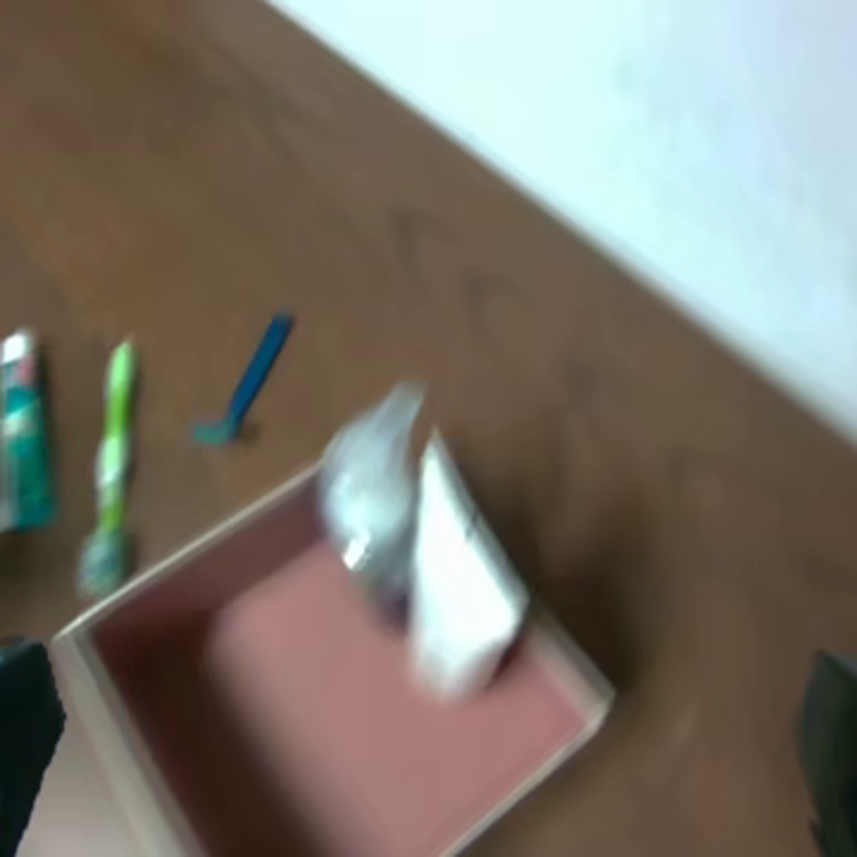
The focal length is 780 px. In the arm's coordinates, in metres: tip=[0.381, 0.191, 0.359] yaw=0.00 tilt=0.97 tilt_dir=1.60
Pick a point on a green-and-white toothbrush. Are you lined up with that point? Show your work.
Green-and-white toothbrush: at (103, 558)
Where the gripper would land, going straight down: (449, 846)
Error right in the picture: about -0.210 m
Error up in the picture: about 0.153 m
Picture right, in the arm's axes = (cos(yaw), sin(yaw)) = (cos(0.00), sin(0.00)) = (1.000, 0.000)
Picture up, in the arm's axes = (-sin(yaw), cos(yaw)) = (0.000, 1.000)
Move = error right * picture right + error up * picture up = -0.210 * (1.000, 0.000) + 0.153 * (0.000, 1.000) = (-0.210, 0.153) m
Goal = tip + move = (0.381, 0.191) + (-0.210, 0.153) = (0.171, 0.344) m
Distance to move = sqrt((-0.210)^2 + 0.153^2) = 0.260 m
Lined up (within 0.02 m)? 0.260 >= 0.02, so no
